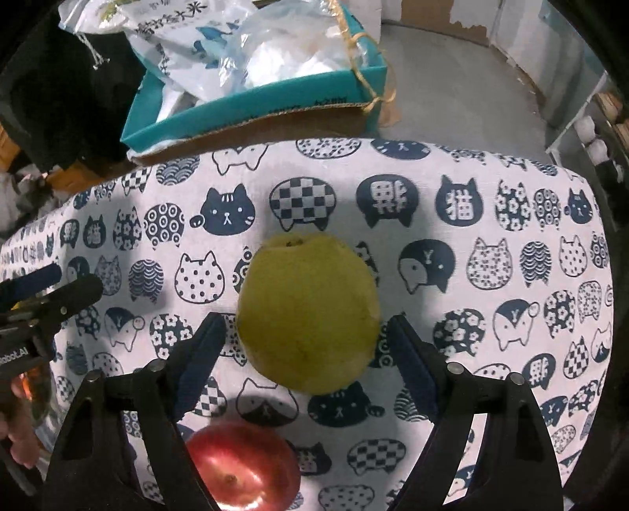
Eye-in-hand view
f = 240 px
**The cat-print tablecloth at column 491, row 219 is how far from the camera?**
13.0 cm.

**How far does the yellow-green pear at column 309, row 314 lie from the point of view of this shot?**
8.9 cm.

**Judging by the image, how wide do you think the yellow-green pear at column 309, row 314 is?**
6.5 cm.

